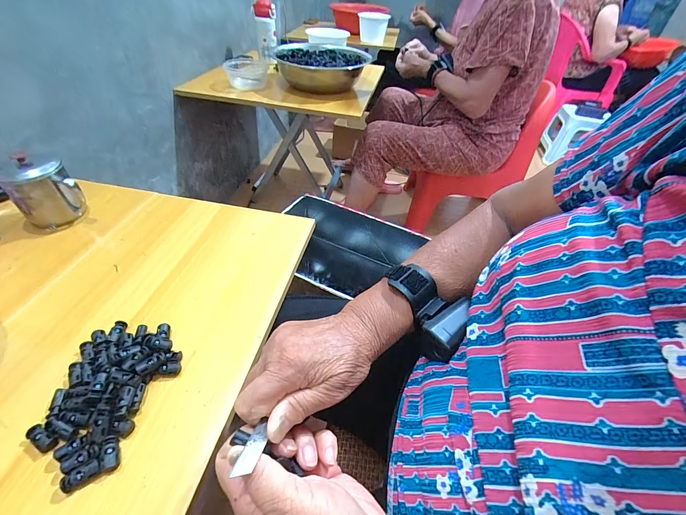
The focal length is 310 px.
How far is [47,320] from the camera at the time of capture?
0.372 meters

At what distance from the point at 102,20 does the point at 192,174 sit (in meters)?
0.480

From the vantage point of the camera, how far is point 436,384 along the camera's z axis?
24.3 cm

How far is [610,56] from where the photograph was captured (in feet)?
5.609

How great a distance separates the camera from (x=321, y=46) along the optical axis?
110.3cm

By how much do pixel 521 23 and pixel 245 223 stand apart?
0.854m

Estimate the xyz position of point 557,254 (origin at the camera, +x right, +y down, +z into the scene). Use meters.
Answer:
(0.127, -0.001, 0.187)

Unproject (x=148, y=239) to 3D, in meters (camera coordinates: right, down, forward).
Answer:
(-0.297, -0.028, 0.480)

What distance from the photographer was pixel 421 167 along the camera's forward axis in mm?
1065

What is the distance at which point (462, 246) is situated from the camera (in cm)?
31.0

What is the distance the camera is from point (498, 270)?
0.226 m

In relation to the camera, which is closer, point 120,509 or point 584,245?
point 584,245

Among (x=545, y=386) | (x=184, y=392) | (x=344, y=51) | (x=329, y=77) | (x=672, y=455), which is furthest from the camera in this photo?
(x=344, y=51)

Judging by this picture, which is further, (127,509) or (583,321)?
(127,509)

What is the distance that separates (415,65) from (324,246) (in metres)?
0.645

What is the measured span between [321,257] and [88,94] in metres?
0.712

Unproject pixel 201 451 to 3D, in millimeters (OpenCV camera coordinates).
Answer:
(-128, 177, 286)

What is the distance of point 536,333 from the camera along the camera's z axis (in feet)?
0.576

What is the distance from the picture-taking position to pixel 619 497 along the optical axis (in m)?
0.123

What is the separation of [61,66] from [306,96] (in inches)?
23.34

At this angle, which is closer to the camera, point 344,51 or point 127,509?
point 127,509

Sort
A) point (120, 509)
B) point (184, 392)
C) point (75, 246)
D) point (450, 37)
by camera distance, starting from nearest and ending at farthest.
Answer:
point (120, 509) → point (184, 392) → point (75, 246) → point (450, 37)

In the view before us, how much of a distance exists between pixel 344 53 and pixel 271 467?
1211mm
